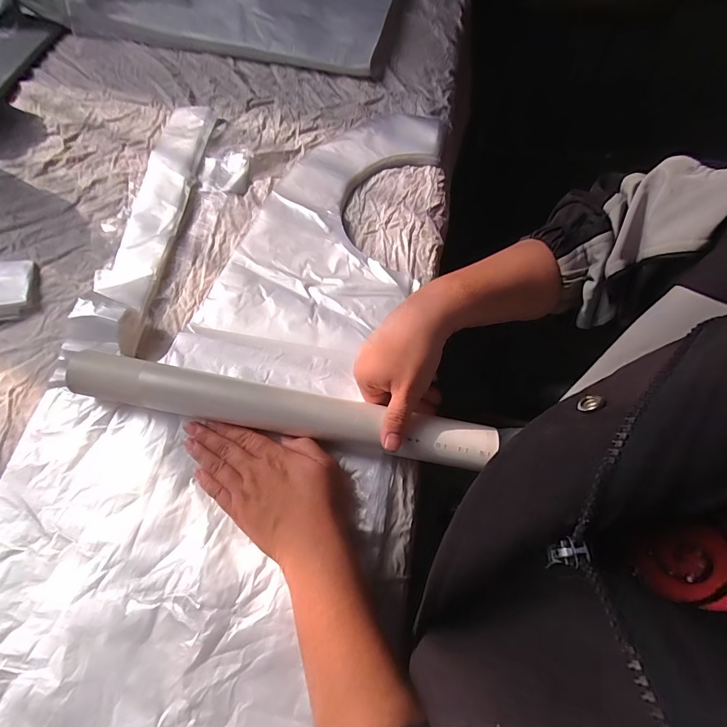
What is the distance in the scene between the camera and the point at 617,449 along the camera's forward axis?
141 mm

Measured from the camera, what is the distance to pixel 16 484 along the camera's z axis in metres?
0.321

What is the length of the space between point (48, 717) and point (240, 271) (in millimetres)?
376

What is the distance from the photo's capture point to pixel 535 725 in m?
0.150

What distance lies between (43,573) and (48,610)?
0.027 m

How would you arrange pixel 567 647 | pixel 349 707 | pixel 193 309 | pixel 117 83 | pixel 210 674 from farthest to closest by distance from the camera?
1. pixel 117 83
2. pixel 193 309
3. pixel 210 674
4. pixel 349 707
5. pixel 567 647

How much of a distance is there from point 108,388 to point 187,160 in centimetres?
30.2

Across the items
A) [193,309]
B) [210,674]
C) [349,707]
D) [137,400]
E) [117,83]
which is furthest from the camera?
[117,83]

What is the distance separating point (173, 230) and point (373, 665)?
0.442m

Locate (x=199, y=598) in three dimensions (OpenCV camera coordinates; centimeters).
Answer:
(-12.2, 17.5, 29.4)

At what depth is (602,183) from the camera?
0.331 meters

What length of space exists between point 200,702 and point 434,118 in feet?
2.193

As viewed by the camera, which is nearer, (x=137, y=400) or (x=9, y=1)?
(x=137, y=400)

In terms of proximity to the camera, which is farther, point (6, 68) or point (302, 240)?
point (6, 68)

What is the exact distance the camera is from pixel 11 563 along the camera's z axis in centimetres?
30.0

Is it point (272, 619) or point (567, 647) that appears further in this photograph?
point (272, 619)

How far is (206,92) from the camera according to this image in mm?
553

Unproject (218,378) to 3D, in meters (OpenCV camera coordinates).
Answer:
(-0.125, 0.013, 0.339)

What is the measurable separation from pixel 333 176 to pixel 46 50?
19.44 inches

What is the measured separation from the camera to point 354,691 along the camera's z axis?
0.219m

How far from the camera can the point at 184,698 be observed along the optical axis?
0.886 feet

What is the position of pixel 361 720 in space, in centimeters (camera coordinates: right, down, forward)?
(-0.1, 19.1, 21.0)

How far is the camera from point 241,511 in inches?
12.06
